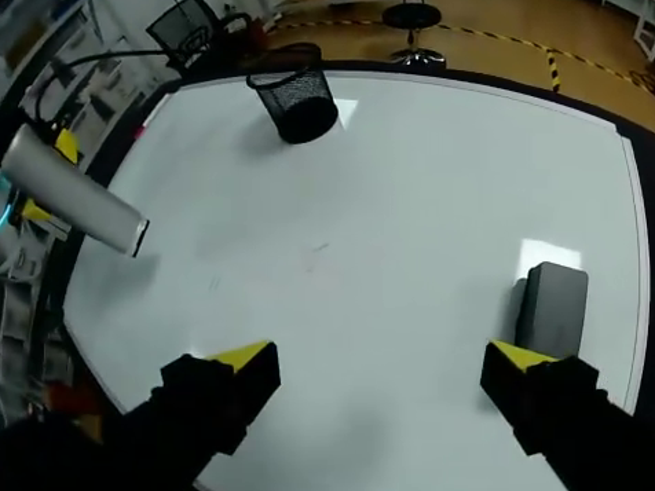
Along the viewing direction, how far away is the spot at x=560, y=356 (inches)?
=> I'd estimate 5.7 in.
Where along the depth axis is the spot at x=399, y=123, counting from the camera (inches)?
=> 12.3 in or so.
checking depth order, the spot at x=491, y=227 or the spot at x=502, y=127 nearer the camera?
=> Should be the spot at x=491, y=227.
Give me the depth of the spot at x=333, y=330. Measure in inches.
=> 9.7 in or so.
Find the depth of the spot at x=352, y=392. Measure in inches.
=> Somewhere near 8.7 in.
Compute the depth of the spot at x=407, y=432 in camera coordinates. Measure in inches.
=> The depth is 7.6 in.
